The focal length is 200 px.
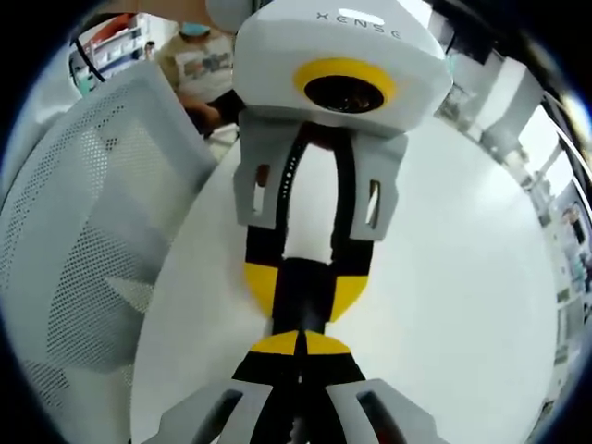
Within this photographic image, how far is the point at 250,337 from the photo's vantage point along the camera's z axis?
13.0cm

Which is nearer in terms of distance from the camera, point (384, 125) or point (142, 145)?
point (384, 125)

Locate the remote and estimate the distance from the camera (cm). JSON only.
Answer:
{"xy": [298, 310], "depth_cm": 13.0}

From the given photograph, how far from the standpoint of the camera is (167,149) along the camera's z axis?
0.15m

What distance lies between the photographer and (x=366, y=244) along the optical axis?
106mm

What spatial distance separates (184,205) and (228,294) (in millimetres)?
122

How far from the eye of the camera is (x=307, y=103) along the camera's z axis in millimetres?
60

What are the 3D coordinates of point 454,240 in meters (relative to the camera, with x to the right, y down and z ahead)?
(0.202, 0.007, 0.195)

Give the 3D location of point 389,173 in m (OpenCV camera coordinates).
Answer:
(0.048, -0.033, 0.091)

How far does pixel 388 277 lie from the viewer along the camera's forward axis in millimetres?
164

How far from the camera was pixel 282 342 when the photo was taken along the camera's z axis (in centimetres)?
9.0

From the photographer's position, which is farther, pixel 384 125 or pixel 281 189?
pixel 281 189

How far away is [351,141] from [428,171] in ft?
0.83

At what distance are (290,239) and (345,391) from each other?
13.5 cm

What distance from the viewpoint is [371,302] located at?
15.1 cm

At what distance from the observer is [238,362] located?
0.12 m

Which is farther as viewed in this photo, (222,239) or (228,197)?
(228,197)

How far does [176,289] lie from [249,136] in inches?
5.25
